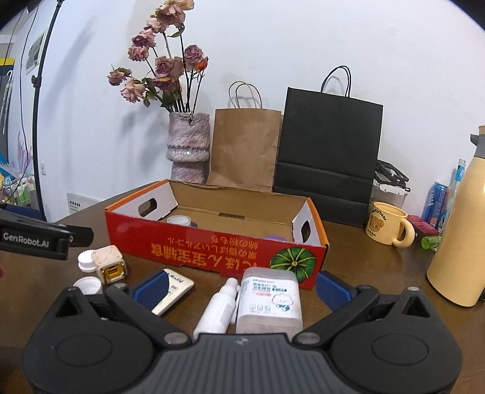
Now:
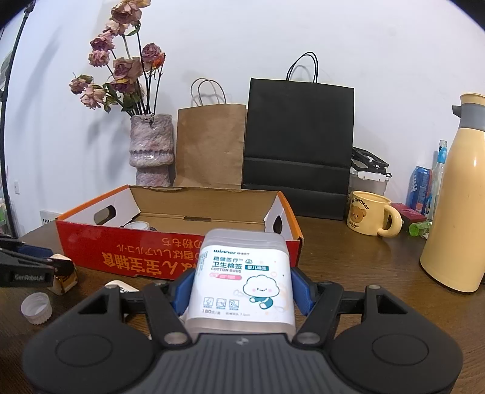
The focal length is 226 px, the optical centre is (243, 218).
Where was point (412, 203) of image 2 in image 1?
[427, 217]
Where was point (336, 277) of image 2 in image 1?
[352, 280]
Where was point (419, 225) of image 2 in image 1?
[431, 239]
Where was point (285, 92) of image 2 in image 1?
[319, 104]
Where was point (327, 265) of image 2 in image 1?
[345, 268]
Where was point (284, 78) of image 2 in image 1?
[319, 89]
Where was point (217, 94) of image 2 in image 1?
[254, 98]
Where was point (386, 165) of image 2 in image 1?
[407, 180]
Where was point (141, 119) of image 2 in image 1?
[180, 116]
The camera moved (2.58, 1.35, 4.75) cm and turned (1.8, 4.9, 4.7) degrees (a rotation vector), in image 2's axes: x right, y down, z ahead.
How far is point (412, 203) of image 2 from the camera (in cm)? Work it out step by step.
In image 1: (427, 217)
Lens distortion: too large to triangulate
Estimated depth: about 54.5 cm
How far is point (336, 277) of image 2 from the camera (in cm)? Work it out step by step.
In image 1: (352, 280)
Lens distortion: too large to triangulate
Estimated depth: about 28.9 cm
